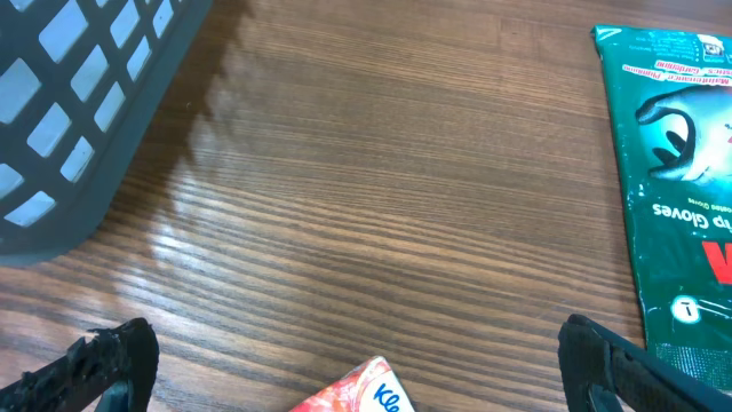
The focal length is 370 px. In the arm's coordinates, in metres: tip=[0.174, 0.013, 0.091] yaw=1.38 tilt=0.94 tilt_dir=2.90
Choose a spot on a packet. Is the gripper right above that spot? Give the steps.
Packet: at (667, 68)
Spot straight below the gripper: (348, 366)
Gap right in the image ≈ 0.249 m
Gap up in the image ≈ 0.225 m
Image right, in the arm's axes = (cos(yaw), sin(yaw)) = (cos(1.38), sin(1.38)) = (0.190, 0.982)
Image up, in the arm's axes = (-sin(yaw), cos(yaw)) = (-0.982, 0.190)
Move = gap right · image right + gap up · image up = 0.249 · (0.190, 0.982) + 0.225 · (-0.982, 0.190) = (-0.174, 0.287) m
New position = tip + move = (0.174, 0.013) + (-0.174, 0.287) = (0.000, 0.300) m
Distance to move = √((-0.174)² + 0.287²) = 0.336 m
Lined up (within 0.02 m)? 0.336 ≥ 0.02, so no
